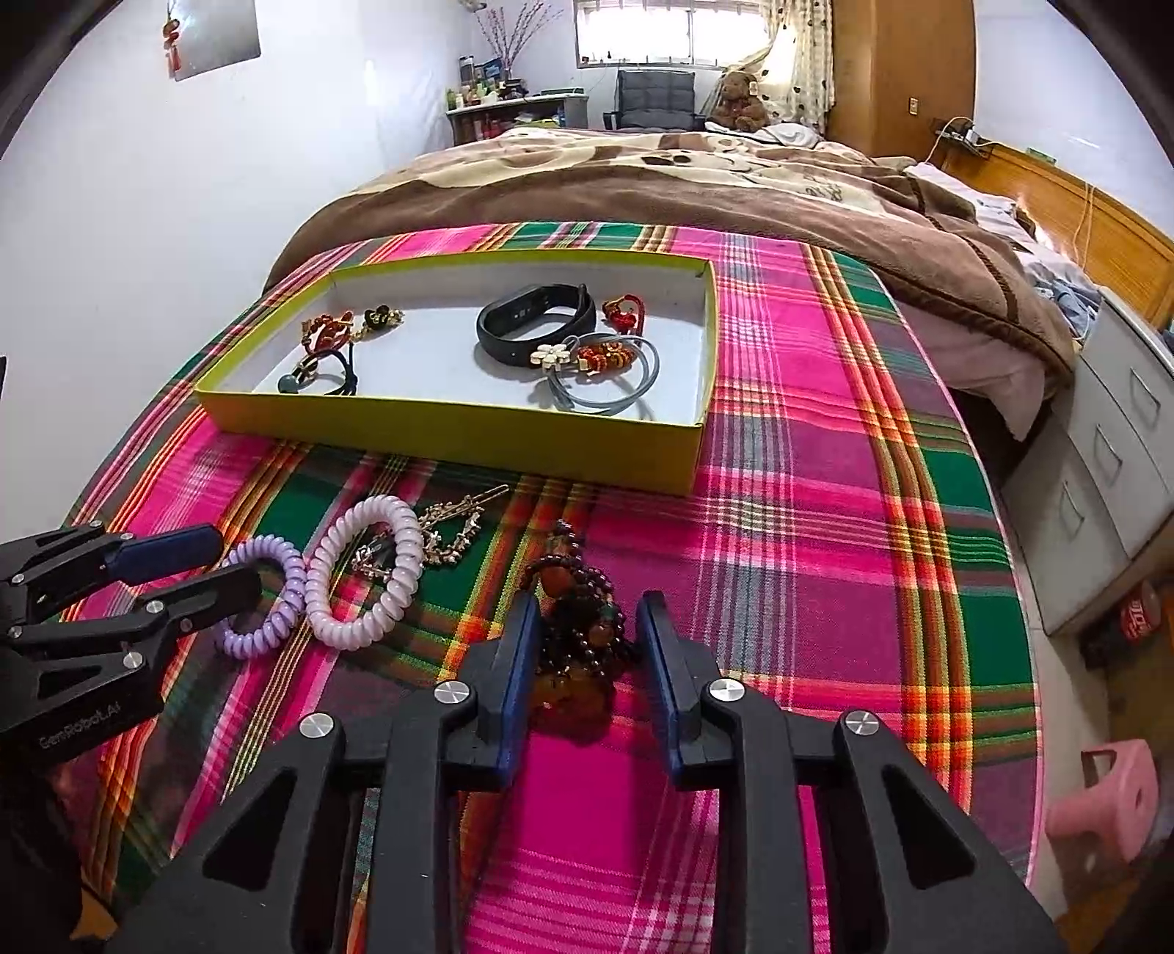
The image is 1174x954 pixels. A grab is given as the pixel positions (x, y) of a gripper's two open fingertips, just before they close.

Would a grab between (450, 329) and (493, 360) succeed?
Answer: No

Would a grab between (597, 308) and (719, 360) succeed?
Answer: No

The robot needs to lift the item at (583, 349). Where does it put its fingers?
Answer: [[461, 353], [613, 318]]

